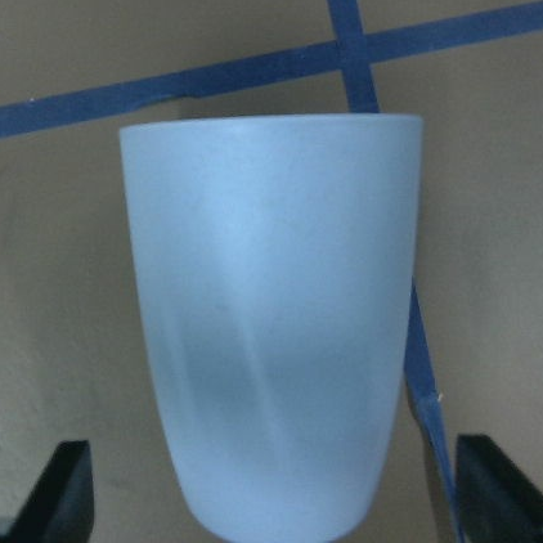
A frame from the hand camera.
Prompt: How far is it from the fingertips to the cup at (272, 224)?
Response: 6.9 centimetres.

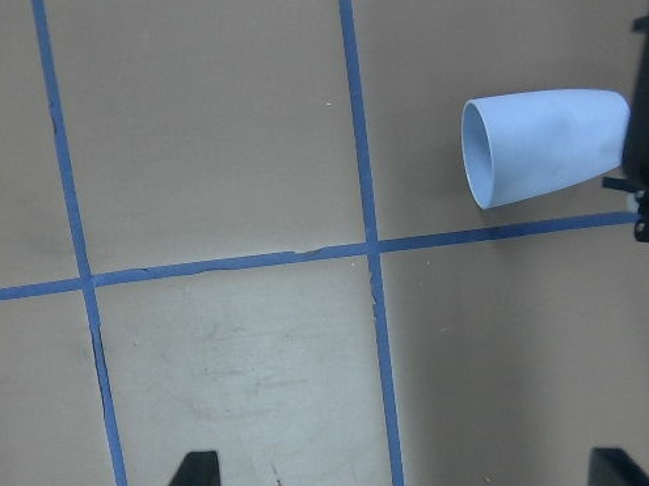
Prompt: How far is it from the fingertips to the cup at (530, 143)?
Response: 31.0 centimetres.

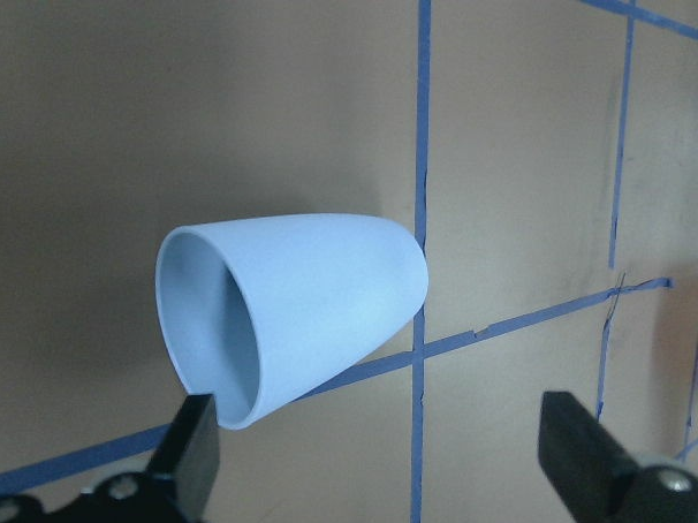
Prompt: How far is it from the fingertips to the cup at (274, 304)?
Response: 4.9 centimetres.

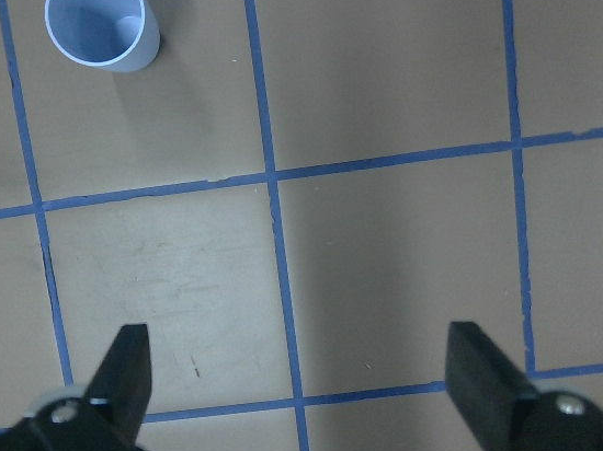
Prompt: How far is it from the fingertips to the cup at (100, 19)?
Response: 41.0 centimetres.

